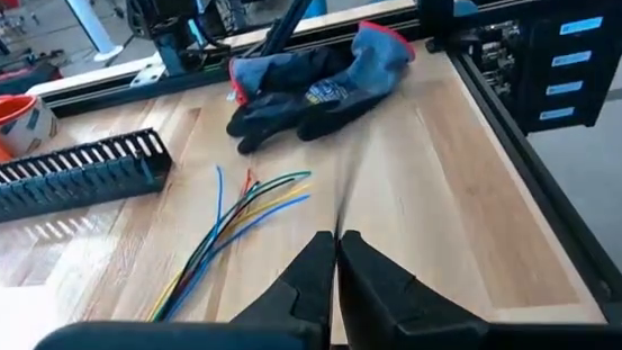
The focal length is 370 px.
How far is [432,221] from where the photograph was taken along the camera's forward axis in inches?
10.60

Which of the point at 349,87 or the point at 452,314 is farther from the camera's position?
the point at 349,87

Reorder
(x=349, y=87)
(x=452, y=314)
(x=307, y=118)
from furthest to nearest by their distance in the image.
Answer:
(x=349, y=87) → (x=307, y=118) → (x=452, y=314)

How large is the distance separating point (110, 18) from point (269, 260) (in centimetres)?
436.0

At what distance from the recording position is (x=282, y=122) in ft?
1.286

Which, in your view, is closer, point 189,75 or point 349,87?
point 349,87

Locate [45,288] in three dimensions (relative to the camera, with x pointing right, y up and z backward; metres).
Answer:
(-0.233, -0.099, -0.306)

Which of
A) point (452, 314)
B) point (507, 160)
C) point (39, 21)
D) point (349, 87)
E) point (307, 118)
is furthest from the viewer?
point (39, 21)

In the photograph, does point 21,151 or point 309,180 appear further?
point 21,151

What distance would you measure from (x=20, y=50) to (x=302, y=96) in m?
4.555

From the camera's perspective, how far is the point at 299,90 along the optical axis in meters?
0.425

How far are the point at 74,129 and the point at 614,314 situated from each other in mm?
640

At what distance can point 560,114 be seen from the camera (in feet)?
1.762

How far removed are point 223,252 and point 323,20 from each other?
44.5 cm

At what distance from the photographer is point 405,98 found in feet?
1.306

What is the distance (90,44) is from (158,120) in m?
3.781

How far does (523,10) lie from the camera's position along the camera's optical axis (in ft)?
1.538

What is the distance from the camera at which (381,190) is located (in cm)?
30.4

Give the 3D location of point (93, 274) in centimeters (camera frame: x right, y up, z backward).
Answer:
(-18.9, -8.6, -30.6)

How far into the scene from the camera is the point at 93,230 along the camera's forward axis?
351mm

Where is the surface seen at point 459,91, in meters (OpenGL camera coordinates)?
(0.154, 0.086, -0.384)

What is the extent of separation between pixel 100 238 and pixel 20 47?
4.606m

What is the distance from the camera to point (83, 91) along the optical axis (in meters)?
0.610
